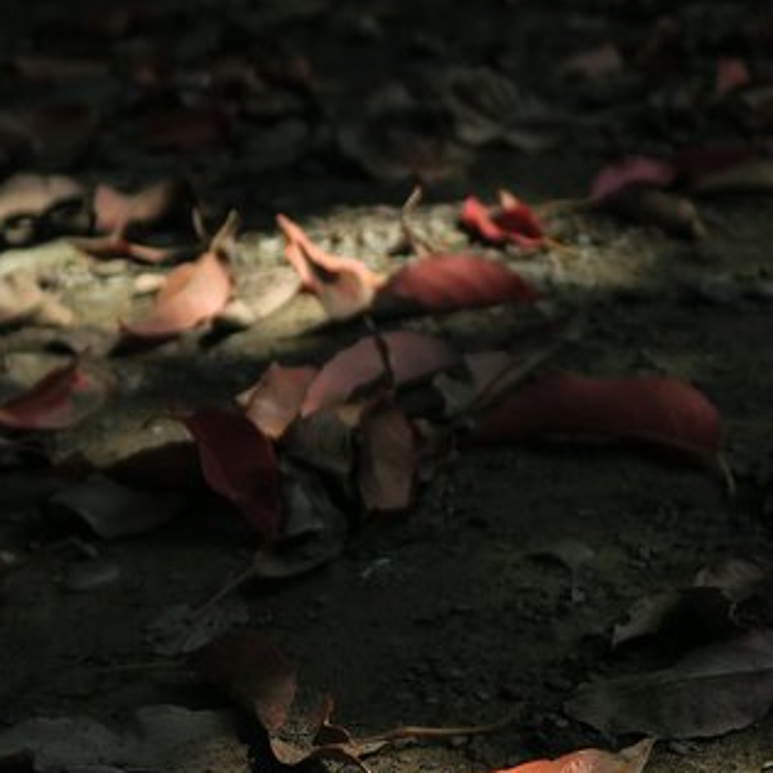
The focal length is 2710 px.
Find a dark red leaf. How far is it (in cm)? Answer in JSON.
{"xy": [609, 413], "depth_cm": 45.2}
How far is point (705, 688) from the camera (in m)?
0.376
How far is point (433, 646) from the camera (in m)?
0.402
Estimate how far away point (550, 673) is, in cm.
39.1
